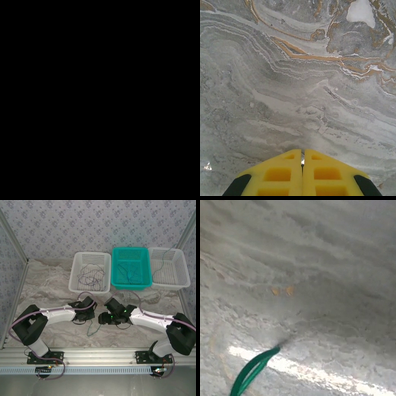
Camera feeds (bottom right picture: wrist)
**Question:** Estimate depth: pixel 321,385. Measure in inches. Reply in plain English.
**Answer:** From the viewpoint of this photo, pixel 321,385 is 5.6 inches away.

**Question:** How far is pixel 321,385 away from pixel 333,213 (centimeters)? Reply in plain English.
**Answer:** The straight-line distance between pixel 321,385 and pixel 333,213 is 7.9 centimeters.

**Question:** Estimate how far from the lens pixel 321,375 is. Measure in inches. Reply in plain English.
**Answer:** The distance between the lens and pixel 321,375 is 5.6 inches.

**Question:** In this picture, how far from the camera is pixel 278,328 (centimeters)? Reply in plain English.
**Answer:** Pixel 278,328 lies at roughly 14.6 centimeters from the camera.

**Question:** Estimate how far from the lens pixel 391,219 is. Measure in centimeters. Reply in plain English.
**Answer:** From where the picture was taken, pixel 391,219 is about 12.3 centimeters away.

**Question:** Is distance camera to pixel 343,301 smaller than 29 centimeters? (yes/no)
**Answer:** Yes

